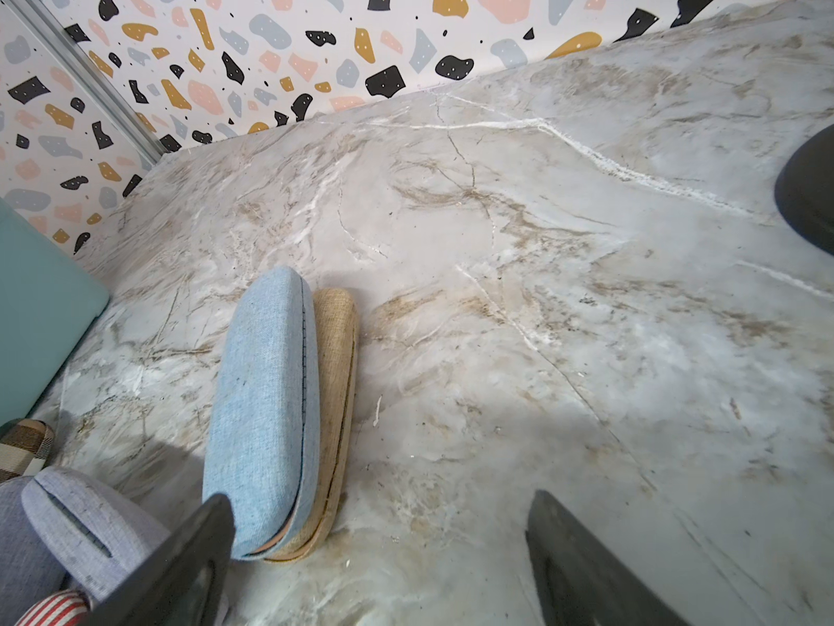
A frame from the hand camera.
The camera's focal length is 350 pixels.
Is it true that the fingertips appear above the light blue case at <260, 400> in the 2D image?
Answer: No
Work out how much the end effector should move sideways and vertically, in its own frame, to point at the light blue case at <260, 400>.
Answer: 60 mm to the left / 27 mm down
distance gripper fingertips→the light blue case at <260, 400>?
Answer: Approximately 98 mm
